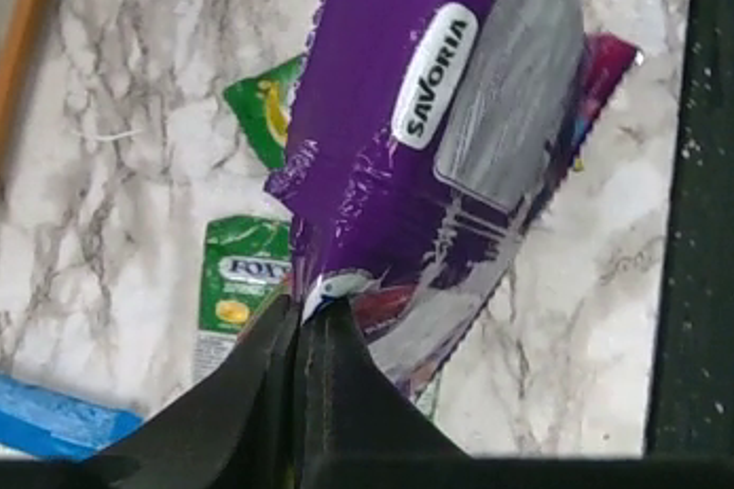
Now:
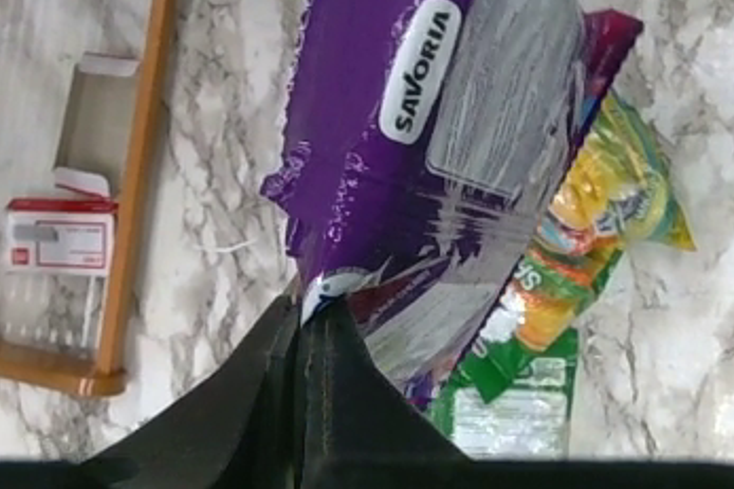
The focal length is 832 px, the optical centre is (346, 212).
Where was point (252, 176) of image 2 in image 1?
[144, 65]
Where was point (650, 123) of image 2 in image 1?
hidden
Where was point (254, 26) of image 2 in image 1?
out of view
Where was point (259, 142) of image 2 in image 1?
[154, 30]
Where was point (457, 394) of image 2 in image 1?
hidden
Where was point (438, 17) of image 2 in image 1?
moved
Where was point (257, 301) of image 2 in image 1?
[134, 195]
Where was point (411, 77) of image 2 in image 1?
moved
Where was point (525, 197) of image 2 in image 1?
moved
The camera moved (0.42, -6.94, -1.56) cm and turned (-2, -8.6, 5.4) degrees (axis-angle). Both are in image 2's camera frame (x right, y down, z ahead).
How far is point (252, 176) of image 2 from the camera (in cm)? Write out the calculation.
In image 1: (144, 65)
Lens distortion: small
Without the rotation = (144, 65) rotated by (2, 8.6, -5.4) degrees = (258, 53)
Parallax in y = 53 - 176 = -123 px
Pixels from centre = 53 - 212 = -159 px
Depth = (focal length * move down - pixels from centre * move ahead) / parallax = (832 * (-6.94) - (-159) * (-1.56)) / (-123) = (-5774.08 - 248.04) / (-123) = -6022.12 / (-123) = 49.0 cm
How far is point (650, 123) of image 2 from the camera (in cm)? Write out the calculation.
In image 1: hidden, so can't triangulate
Depth ≈ 43.9 cm
